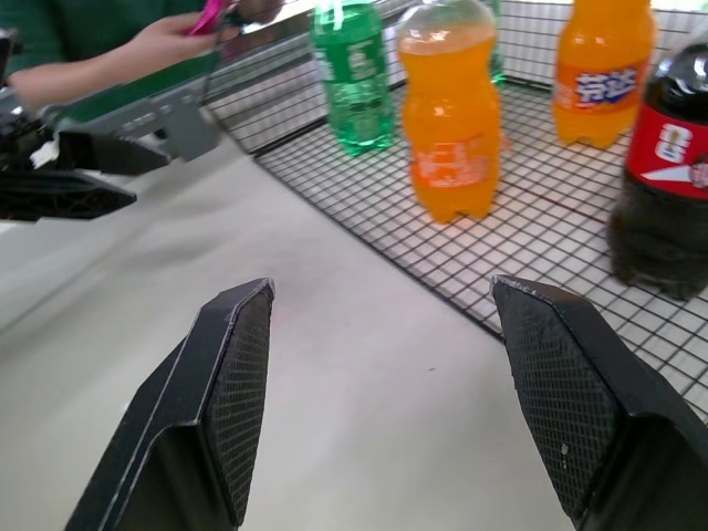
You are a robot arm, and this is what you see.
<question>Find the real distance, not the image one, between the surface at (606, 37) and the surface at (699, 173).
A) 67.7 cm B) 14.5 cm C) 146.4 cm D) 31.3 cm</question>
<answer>B</answer>
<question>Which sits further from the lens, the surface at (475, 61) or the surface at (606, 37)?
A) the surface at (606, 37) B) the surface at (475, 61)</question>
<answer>A</answer>
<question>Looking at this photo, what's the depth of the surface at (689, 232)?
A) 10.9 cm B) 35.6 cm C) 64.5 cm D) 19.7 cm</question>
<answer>D</answer>
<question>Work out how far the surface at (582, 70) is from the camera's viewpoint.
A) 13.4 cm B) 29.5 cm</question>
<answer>B</answer>
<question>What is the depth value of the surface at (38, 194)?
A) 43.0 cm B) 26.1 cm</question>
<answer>B</answer>
